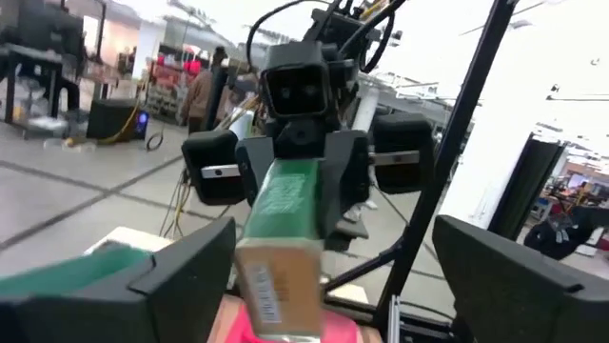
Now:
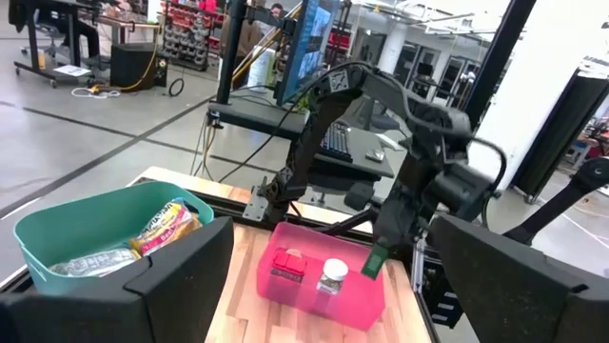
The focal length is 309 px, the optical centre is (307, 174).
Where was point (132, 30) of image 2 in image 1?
[115, 86]
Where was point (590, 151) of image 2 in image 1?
[552, 208]
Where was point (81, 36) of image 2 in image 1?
[62, 89]
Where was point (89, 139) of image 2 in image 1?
[57, 192]
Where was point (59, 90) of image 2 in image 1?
[31, 142]
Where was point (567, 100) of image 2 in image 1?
[526, 160]
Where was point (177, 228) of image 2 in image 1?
hidden
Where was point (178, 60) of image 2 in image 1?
[159, 115]
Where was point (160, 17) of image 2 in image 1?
[144, 75]
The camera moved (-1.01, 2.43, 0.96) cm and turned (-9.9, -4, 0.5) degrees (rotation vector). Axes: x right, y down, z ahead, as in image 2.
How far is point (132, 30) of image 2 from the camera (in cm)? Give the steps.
In image 1: (115, 86)
Lens distortion: small
Corrected for the turn = (115, 86) rotated by (9.9, 4, -0.5) degrees = (131, 31)
Parallax in x = 131 − 132 = -1 px, too small to triangulate
Depth by eye ≈ 425.4 cm
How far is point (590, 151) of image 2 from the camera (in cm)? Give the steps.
In image 1: (552, 208)
Lens distortion: small
Corrected for the turn = (552, 208) rotated by (9.9, 4, -0.5) degrees = (588, 153)
Parallax in x = 588 − 590 = -2 px, too small to triangulate
Depth by eye ≈ 504.7 cm
